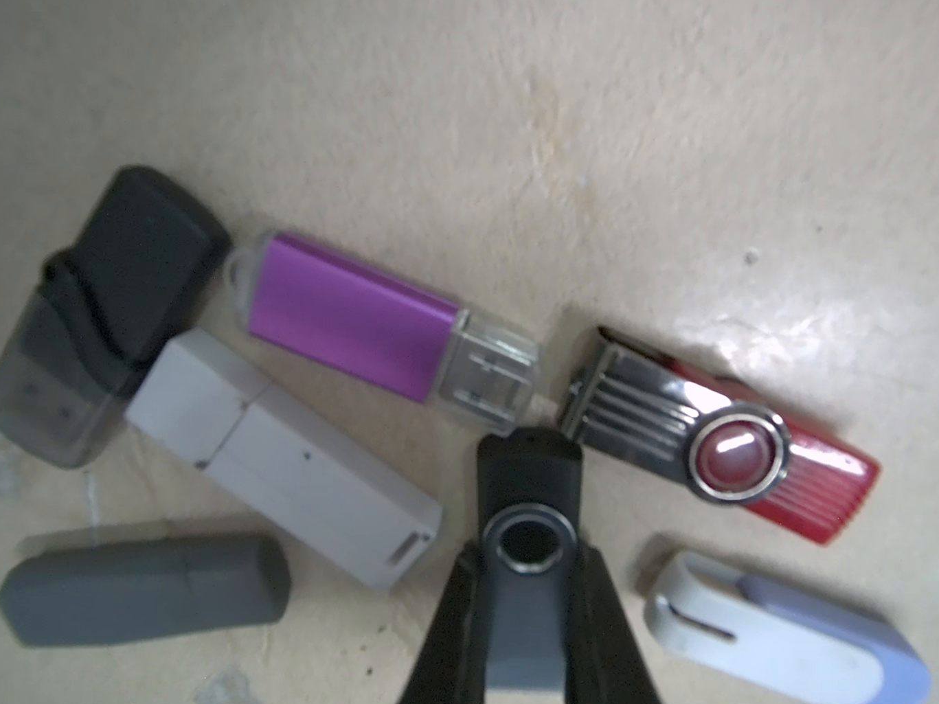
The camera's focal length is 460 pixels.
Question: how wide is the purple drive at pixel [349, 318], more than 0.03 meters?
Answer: nope

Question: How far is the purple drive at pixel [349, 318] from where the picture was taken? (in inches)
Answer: 2.8 inches

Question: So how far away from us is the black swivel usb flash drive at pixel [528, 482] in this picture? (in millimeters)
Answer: 78 millimeters

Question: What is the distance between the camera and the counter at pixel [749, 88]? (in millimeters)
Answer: 68 millimeters

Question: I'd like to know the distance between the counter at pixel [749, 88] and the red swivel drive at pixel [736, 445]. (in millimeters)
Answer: 51 millimeters

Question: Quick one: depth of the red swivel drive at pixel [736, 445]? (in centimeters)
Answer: 7.5 centimeters

